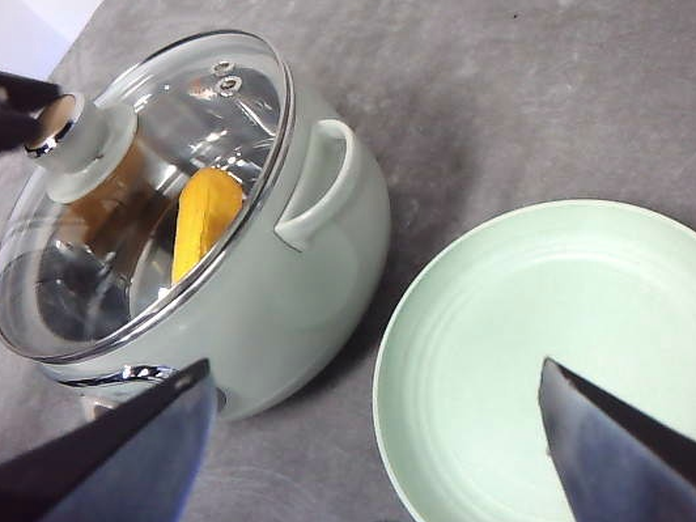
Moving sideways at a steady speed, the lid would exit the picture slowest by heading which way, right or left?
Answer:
right
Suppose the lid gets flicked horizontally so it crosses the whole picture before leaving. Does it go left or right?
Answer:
right
